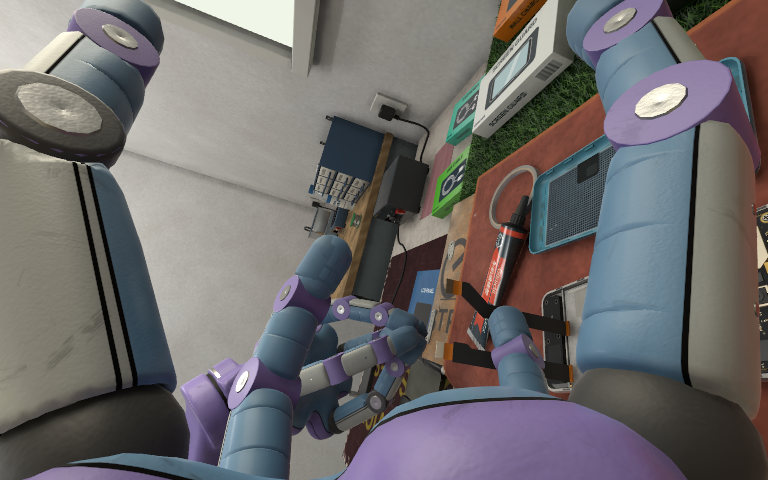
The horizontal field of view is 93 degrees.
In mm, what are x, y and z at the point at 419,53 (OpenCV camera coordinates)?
(74, -389, 759)

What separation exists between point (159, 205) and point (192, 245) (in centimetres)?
26.8

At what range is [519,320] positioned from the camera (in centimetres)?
20.7

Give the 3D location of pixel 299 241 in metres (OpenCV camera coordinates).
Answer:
(-0.479, 0.009, 2.065)

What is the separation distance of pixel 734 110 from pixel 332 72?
927 millimetres

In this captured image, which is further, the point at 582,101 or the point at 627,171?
the point at 582,101

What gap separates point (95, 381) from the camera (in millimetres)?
48

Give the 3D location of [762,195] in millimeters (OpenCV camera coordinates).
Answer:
(172, -20, 165)

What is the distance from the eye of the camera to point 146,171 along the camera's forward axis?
75.42 inches

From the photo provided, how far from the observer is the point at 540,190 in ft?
1.07

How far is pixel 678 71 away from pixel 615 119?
0.01m

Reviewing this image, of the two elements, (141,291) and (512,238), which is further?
(512,238)

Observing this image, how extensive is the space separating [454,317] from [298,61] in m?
0.69

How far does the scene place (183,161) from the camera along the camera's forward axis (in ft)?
6.09

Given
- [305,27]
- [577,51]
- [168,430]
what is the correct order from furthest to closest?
1. [305,27]
2. [577,51]
3. [168,430]

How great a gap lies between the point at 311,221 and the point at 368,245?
1144mm

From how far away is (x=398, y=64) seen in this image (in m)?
0.81

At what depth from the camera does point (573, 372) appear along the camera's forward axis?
0.23m

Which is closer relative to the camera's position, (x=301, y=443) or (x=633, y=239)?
(x=633, y=239)

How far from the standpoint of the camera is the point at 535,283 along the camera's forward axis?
0.983 ft

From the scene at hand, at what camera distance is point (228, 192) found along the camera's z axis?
2.01m

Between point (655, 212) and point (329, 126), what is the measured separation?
1162 mm

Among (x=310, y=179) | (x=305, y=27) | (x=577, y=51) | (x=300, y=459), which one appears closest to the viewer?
(x=577, y=51)
